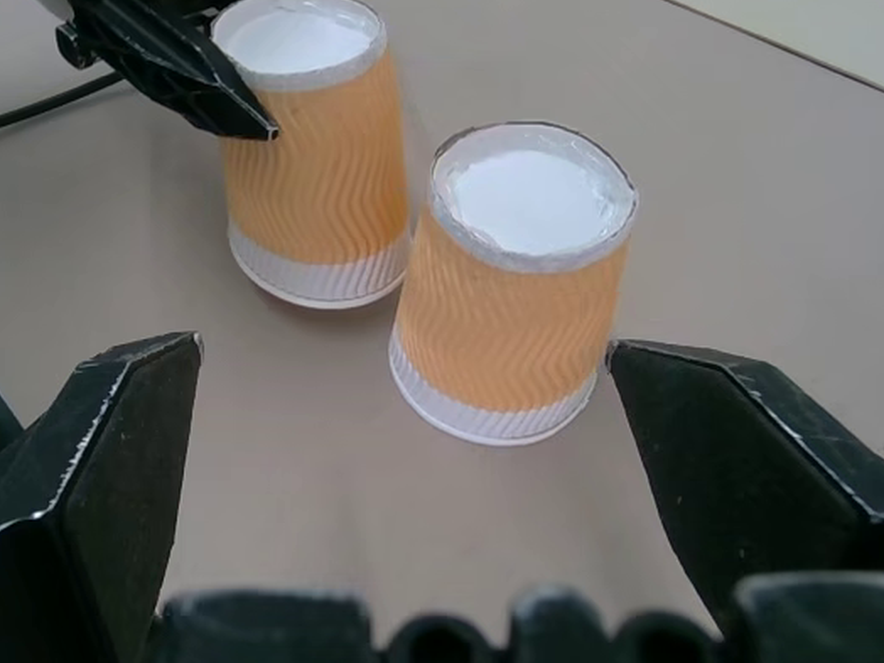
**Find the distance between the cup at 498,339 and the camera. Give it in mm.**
194 mm.

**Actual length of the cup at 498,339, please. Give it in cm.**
10.3 cm.

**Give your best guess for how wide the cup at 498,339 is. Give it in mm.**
60 mm.

